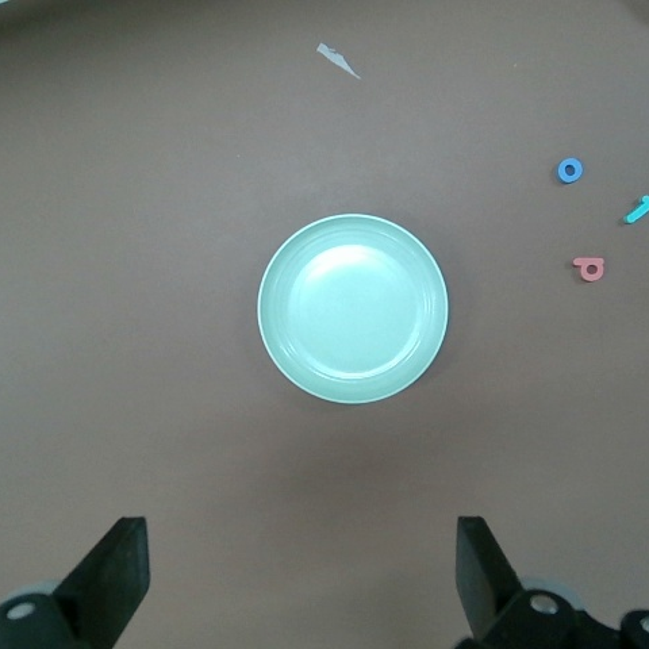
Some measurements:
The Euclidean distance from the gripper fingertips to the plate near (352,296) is 41 centimeters.
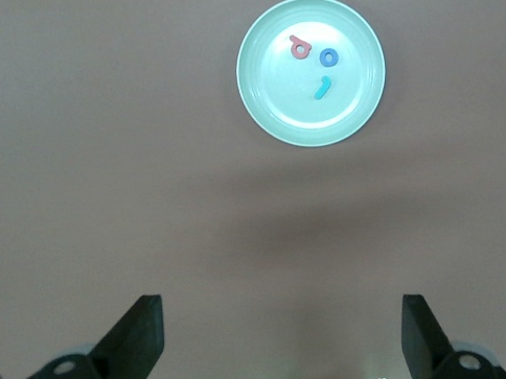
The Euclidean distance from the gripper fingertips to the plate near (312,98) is 42 centimeters.
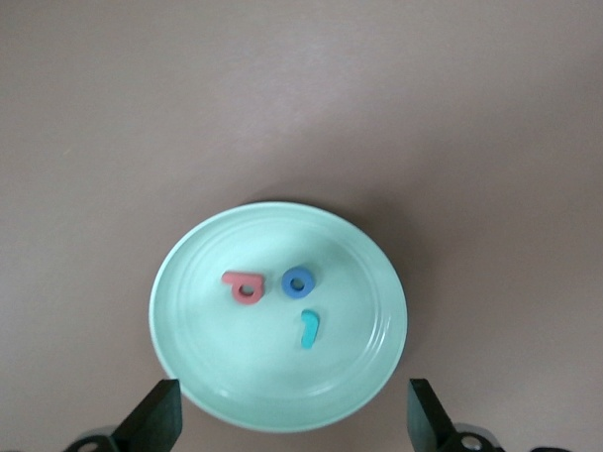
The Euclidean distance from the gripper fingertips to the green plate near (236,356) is 17 centimeters.
